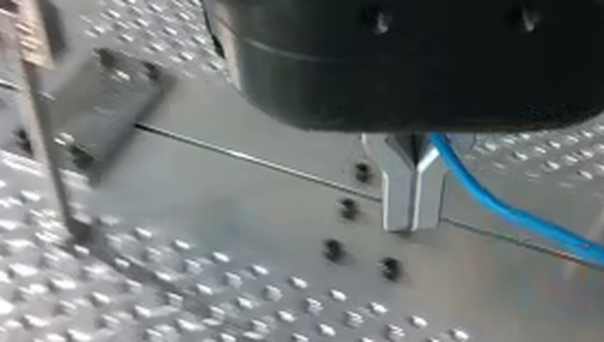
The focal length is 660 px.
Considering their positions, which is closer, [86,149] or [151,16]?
[86,149]

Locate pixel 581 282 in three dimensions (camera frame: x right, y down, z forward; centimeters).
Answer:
(14.7, 5.9, 33.8)

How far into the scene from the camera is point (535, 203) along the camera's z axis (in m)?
0.376

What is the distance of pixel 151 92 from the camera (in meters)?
0.403

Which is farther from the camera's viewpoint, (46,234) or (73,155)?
(73,155)

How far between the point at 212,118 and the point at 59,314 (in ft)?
0.477

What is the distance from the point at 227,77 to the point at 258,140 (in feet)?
0.195

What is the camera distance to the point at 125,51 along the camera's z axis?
0.435 metres

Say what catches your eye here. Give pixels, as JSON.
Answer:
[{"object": "blue cable", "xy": [589, 255]}]

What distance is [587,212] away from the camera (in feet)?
1.230

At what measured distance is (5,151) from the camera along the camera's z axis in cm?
35.8

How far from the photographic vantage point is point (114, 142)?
37.5 centimetres

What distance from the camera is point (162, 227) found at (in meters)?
0.339

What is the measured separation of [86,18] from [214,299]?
23.6 cm

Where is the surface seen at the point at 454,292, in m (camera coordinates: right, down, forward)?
(0.076, 0.061, 0.326)

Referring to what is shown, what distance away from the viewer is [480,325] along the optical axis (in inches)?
12.39

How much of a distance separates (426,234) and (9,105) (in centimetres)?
24.3

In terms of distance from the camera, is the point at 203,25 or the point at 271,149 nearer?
the point at 271,149
